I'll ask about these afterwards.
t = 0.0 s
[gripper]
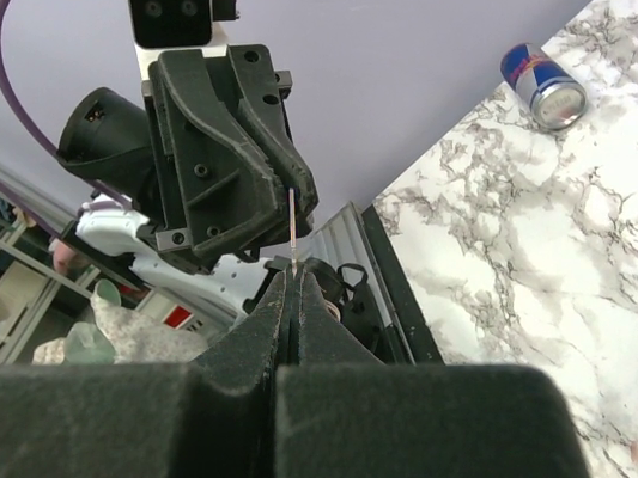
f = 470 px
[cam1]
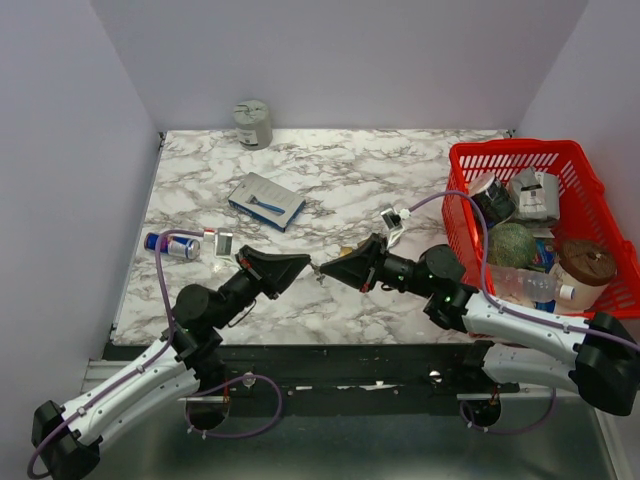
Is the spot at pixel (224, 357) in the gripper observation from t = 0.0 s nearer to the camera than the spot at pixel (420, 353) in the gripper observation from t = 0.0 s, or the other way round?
The spot at pixel (224, 357) in the gripper observation from t = 0.0 s
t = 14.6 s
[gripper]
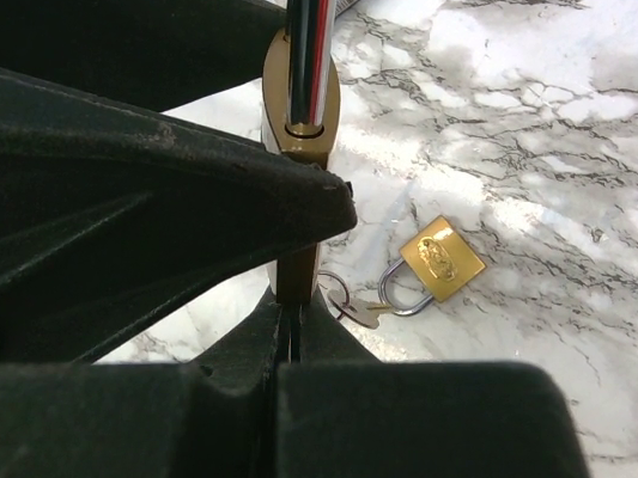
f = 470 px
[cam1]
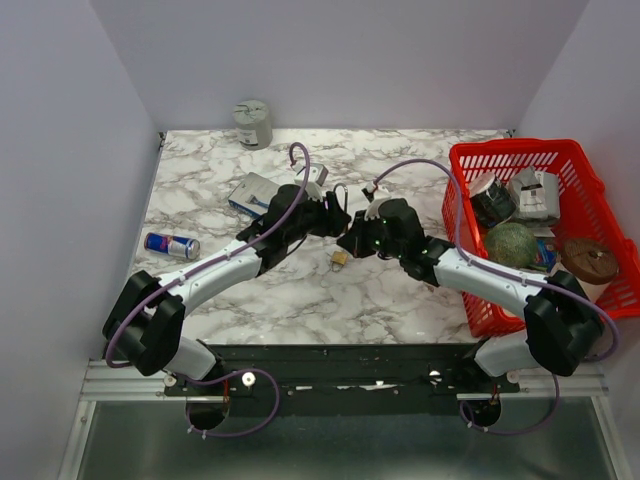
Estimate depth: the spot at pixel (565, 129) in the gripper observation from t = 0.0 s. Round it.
~50 cm
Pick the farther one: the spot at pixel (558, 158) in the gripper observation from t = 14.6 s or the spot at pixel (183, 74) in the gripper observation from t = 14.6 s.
The spot at pixel (558, 158) in the gripper observation from t = 14.6 s
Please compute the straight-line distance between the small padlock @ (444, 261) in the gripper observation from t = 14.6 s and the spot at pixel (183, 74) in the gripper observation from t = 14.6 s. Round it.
~17 cm
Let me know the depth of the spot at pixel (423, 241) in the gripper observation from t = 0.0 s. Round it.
~57 cm
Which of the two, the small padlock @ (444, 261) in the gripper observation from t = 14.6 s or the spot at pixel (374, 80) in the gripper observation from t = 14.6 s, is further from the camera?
The spot at pixel (374, 80) in the gripper observation from t = 14.6 s
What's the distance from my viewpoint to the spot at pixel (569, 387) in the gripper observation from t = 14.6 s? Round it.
~23 cm
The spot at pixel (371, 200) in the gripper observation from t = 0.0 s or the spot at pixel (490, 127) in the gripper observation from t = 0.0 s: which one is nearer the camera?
The spot at pixel (490, 127) in the gripper observation from t = 0.0 s
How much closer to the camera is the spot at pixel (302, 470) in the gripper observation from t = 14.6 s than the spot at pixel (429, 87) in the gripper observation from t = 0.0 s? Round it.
64 cm
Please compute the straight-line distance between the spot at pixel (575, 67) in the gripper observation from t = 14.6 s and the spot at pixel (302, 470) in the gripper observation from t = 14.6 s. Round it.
~26 cm
